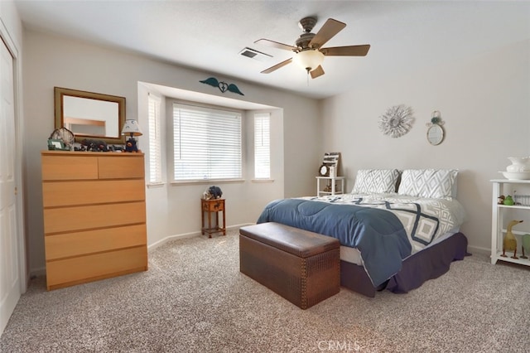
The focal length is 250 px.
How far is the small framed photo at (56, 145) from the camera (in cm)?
234.4
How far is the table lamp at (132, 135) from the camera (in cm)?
276.0
